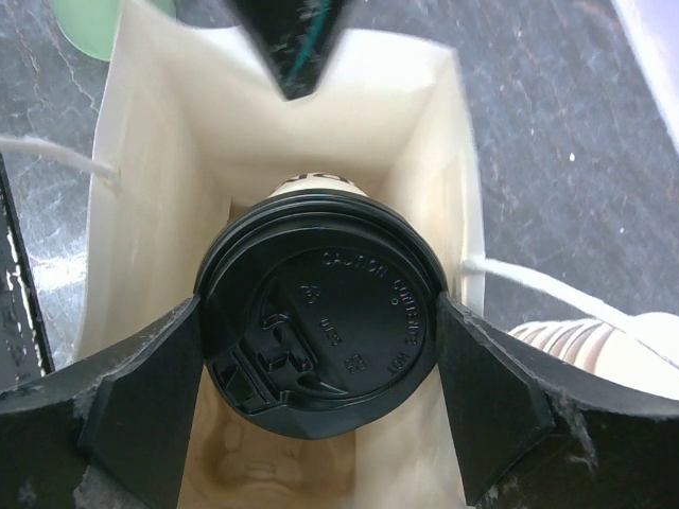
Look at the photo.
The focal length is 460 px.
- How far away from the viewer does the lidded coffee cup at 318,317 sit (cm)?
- Somewhere near 14.7 centimetres.
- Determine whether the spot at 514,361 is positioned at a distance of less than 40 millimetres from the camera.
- No.
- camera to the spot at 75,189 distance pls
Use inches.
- That's 15.2 inches.
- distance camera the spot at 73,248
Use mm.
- The spot at 73,248 sits about 376 millimetres away.
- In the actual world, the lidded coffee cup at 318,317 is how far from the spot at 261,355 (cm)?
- Straight line: 2.3 centimetres.
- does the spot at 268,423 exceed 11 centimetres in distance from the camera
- Yes.
